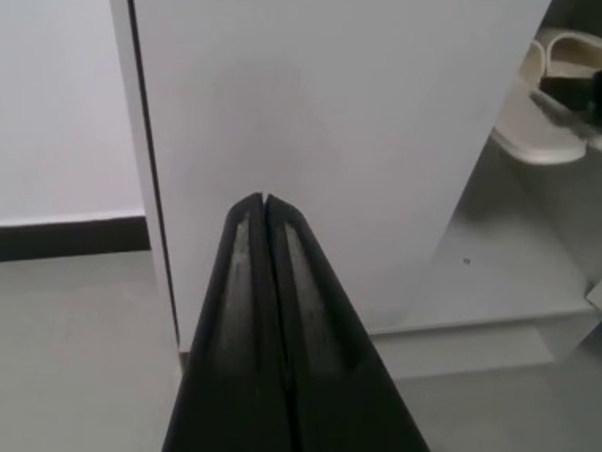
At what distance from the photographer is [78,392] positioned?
0.44 m

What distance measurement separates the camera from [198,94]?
0.723ft

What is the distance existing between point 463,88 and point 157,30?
141mm

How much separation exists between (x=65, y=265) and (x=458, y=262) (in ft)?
1.25

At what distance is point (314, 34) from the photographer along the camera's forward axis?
8.43 inches

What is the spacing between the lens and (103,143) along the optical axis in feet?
1.44

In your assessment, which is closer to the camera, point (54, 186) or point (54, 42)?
point (54, 42)

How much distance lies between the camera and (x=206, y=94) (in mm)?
221

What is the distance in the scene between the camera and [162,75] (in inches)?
8.26

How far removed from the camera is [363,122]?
25.3cm

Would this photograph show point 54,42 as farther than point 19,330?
No

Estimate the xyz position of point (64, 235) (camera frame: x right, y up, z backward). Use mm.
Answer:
(-240, -9, -494)

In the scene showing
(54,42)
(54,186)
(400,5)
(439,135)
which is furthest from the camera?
(54,186)

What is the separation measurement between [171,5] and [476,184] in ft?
1.30

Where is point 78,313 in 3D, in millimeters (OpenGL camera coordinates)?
(-221, -87, -486)

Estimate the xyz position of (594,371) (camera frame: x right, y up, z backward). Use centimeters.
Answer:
(28.1, -14.2, -54.1)

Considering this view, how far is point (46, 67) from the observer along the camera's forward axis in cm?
38.4

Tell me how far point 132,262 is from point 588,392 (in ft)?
1.51

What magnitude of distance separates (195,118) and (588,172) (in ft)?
1.17

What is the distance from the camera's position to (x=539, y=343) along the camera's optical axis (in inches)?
21.12

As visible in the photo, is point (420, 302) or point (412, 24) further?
point (420, 302)

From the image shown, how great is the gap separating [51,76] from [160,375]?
27.8 centimetres

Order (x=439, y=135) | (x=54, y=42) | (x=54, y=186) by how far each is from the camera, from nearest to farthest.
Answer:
(x=439, y=135)
(x=54, y=42)
(x=54, y=186)
